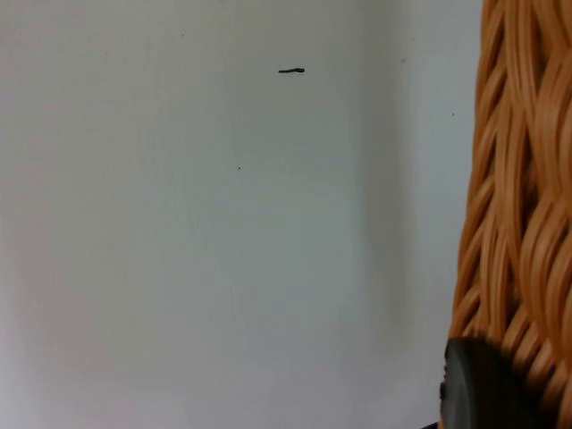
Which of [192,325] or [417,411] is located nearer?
[192,325]

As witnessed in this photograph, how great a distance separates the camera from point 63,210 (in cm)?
25.5

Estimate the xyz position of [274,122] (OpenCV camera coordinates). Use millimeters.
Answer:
(-8, -53, 286)

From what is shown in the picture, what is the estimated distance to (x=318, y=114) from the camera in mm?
294

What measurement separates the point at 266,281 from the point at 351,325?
0.207 feet

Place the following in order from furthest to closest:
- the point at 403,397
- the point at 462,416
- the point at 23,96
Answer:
the point at 403,397 → the point at 23,96 → the point at 462,416

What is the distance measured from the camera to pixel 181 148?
0.886ft

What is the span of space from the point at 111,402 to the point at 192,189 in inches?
4.55

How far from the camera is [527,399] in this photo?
11.4 cm

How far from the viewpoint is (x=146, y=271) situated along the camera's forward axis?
0.275m

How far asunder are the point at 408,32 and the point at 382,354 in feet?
0.622

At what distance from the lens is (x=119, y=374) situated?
0.279m

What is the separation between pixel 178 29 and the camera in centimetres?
25.9

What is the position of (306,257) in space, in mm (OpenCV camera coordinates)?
(9, 19, 307)

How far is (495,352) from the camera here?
120 mm

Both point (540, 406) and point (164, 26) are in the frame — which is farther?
point (164, 26)

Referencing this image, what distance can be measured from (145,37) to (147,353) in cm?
15.5

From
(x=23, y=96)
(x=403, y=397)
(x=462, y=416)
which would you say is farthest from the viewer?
(x=403, y=397)

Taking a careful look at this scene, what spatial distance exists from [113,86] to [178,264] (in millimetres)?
91

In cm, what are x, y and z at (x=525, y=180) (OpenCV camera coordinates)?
(4.9, -0.9, 11.5)

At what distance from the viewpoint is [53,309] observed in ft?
0.858

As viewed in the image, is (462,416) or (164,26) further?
(164,26)

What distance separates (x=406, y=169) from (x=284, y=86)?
89mm
